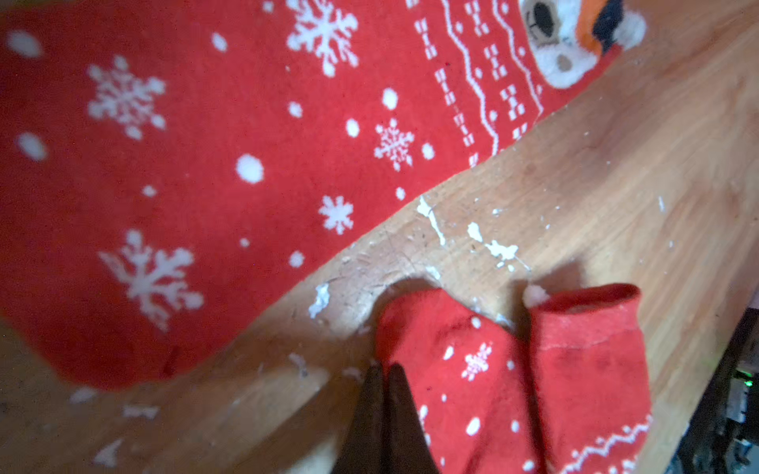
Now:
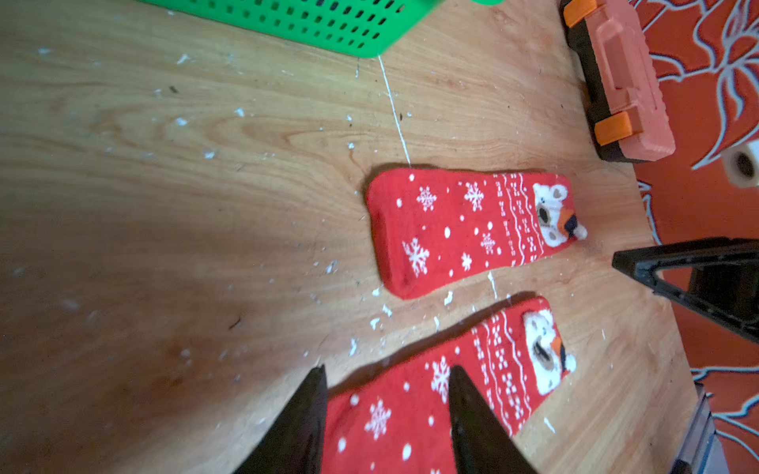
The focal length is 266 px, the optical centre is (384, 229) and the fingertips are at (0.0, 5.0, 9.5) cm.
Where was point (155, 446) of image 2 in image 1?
out of view
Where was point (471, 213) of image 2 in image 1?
[323, 85]
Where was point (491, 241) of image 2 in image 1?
[403, 138]
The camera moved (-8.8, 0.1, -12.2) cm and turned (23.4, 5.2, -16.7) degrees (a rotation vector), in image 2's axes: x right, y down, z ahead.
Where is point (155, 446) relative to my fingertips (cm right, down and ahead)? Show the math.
Same point in image 1: out of view, so can't triangulate
Depth by eye ≈ 10.1 cm
Right of the camera ≈ -8.7 cm
Down from the camera ≈ 7.7 cm
Offset = (right, down, depth) - fingertips = (-8.7, 7.7, 10.1) - (0.0, 5.0, 9.5) = (-8.7, 2.7, 0.6) cm
Between the fingers? no
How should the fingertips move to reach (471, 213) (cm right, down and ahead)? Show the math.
Same point in image 1: (323, 85)
Lens distortion: small
With the camera's turn undone = (323, 85) rotated by (-23.4, -5.2, 16.7) degrees = (331, 190)
Shift in x = 331 - 471 = -140 px
Pixels from centre = 331 - 384 = -53 px
Depth = (focal length * move right - pixels from centre * move ahead) / shift = (266 * (-8.8) - (-53) * (-12.2)) / (-140) = (-2340.8 - 646.6) / (-140) = -2987.4 / (-140) = 21.3 cm
Right of the camera = (x - centre x) * depth / focal length = (471 - 384) * 21.3 / 266 = 7.0 cm
Down from the camera = (y - centre y) * depth / focal length = (213 - 229) * 21.3 / 266 = -1.3 cm
Offset = (right, down, depth) - fingertips = (7.0, -1.3, 21.3) - (0.0, 5.0, 9.5) = (7.0, -6.3, 11.8) cm
Between the fingers? no
